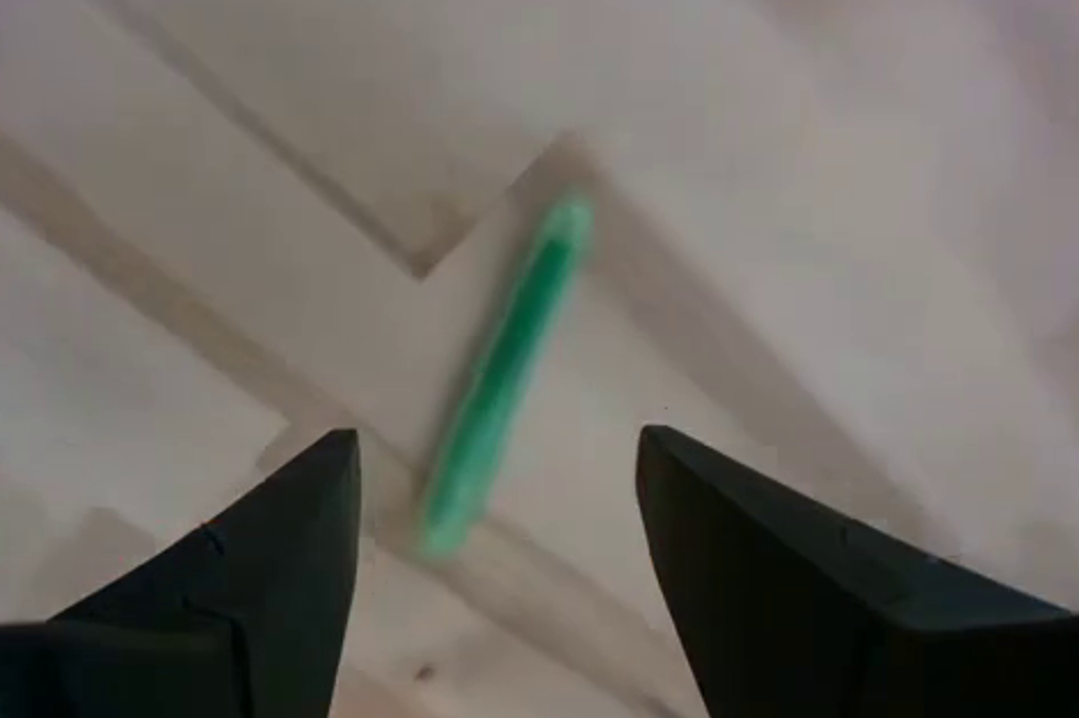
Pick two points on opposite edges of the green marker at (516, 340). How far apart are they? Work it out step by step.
Actual span ≈ 9.2 cm
Edge pixels: (431, 556), (575, 195)
Span in pixels = sqrt((575 - 431)^2 + (556 - 195)^2) = 389 px
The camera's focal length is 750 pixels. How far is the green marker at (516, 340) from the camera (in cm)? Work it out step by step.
Distance from the camera = focal length * actual span / span in pixels = 750 * 9.2 / 389 = 17.7 cm
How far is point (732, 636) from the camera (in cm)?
8.3
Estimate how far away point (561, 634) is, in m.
0.196
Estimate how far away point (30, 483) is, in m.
0.165
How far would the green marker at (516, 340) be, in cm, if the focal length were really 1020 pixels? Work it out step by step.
Distance from the camera = focal length * actual span / span in pixels = 1020 * 9.2 / 389 = 24.1 cm
